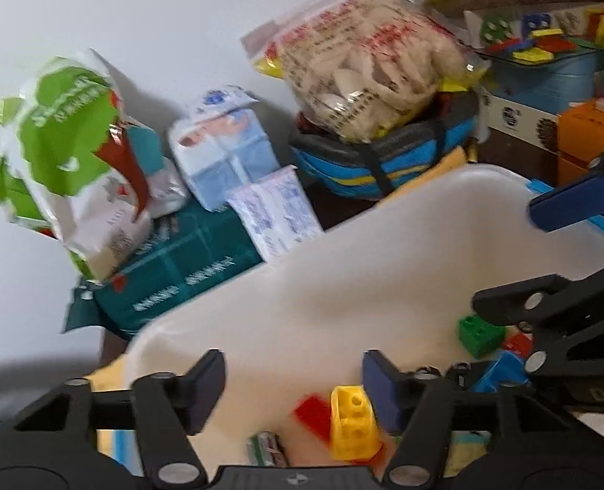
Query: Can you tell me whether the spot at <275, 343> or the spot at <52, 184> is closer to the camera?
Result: In the depth comparison of the spot at <275, 343> and the spot at <52, 184>, the closer one is the spot at <275, 343>.
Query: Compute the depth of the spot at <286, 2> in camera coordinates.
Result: From the lens, the spot at <286, 2> is about 19.4 in away.
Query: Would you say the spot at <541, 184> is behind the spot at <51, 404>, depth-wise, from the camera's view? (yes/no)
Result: Yes.
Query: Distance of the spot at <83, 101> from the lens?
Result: In this image, the depth of the spot at <83, 101> is roughly 15.1 in.
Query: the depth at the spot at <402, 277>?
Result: The distance from the camera to the spot at <402, 277> is 10.2 in.
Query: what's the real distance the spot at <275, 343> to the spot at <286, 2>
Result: Between the spot at <275, 343> and the spot at <286, 2>, the distance is 19.2 in.
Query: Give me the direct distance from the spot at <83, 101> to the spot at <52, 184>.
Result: Measured point to point, the spot at <83, 101> and the spot at <52, 184> are 4.2 in apart.
